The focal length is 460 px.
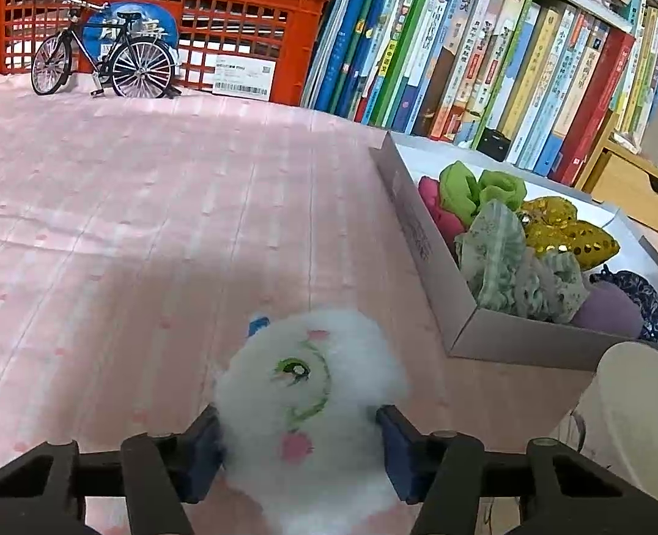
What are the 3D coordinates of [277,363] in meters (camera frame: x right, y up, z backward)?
(-0.017, -0.031, -0.145)

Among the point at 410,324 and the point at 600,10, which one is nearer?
the point at 410,324

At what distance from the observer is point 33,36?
367 millimetres

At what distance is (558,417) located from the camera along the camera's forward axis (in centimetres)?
21.9

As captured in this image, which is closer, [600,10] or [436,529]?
[436,529]

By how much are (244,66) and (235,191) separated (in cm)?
18.9

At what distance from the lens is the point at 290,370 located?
0.469 ft

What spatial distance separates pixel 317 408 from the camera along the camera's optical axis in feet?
0.442

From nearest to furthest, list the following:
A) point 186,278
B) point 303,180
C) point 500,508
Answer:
1. point 500,508
2. point 186,278
3. point 303,180

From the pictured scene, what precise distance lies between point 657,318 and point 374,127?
1.193 ft

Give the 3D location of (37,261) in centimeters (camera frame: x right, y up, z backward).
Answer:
(-15.2, 0.6, -20.5)

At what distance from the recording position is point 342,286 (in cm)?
25.3

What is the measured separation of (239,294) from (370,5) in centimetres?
34.6

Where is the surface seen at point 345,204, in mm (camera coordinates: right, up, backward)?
(12, 45, -326)

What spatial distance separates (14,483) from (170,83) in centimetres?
40.8

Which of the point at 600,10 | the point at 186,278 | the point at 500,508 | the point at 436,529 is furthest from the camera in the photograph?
the point at 600,10

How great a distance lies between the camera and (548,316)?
0.791 ft

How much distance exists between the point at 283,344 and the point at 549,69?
1.692ft

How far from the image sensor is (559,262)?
249mm

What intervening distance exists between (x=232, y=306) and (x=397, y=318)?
89 mm

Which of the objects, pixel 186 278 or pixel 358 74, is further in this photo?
pixel 358 74

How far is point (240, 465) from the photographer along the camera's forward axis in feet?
0.420

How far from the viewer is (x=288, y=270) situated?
0.829 feet
